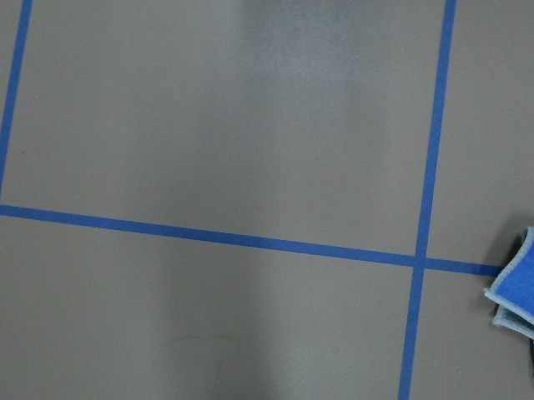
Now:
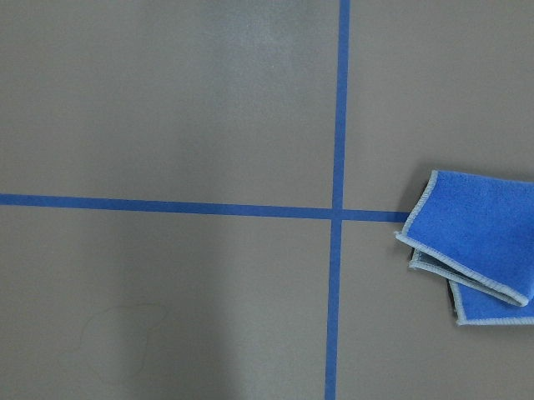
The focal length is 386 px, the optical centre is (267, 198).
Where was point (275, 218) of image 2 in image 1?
[355, 261]
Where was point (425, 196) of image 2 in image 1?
[520, 255]
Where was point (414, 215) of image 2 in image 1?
[505, 273]
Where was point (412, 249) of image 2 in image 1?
[496, 305]
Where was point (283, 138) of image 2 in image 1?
[369, 180]
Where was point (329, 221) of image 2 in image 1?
[410, 268]
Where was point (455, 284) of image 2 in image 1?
out of view
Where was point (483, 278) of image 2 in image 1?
out of view
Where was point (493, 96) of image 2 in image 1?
out of view
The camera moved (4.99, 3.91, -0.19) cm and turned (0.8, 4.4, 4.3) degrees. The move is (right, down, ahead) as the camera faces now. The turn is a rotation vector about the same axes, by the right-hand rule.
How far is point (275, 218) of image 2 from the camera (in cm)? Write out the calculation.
In image 1: (355, 261)
Lens distortion: small
Corrected for the turn = (355, 261) rotated by (-0.8, -4.4, -4.3) degrees = (329, 260)
Disparity in x = 329 - 275 = 54 px
Pixels from centre = 329 - 267 = 62 px
Depth = (focal length × move right - pixels from centre × move ahead) / disparity = (386 × 4.99 - 62 × (-0.19)) / 54 = (1926.14 - (-11.78)) / 54 = 1937.92 / 54 = 35.9 cm
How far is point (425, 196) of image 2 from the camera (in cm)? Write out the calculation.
In image 1: (520, 255)
Lens distortion: small
Corrected for the turn = (520, 255) rotated by (-0.8, -4.4, -4.3) degrees = (484, 241)
Disparity in x = 484 - 425 = 59 px
Pixels from centre = 484 - 267 = 217 px
Depth = (focal length × move right - pixels from centre × move ahead) / disparity = (386 × 4.99 - 217 × (-0.19)) / 59 = (1926.14 - (-41.23)) / 59 = 1967.37 / 59 = 33.3 cm
